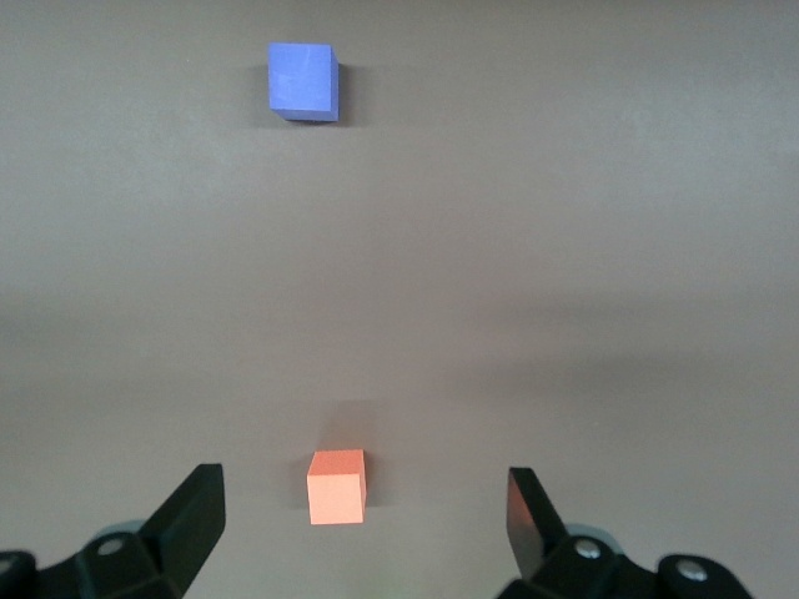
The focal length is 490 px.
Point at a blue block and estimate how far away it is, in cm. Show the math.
Pixel: (303, 69)
Edges: (269, 81), (337, 81)
Size in the image = 337 - 269 = 68 px
True size ≈ 6.5 cm
Depth = focal length × true size / size in the image = 490 × 6.5 / 68 = 46.8 cm
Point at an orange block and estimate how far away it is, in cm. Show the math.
Pixel: (337, 473)
Edges: (336, 451), (336, 523)
Size in the image = 523 - 451 = 72 px
True size ≈ 8.1 cm
Depth = focal length × true size / size in the image = 490 × 8.1 / 72 = 55.1 cm
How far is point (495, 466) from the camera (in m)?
0.604
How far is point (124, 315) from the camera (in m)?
0.559
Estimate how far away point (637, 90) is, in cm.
52.0
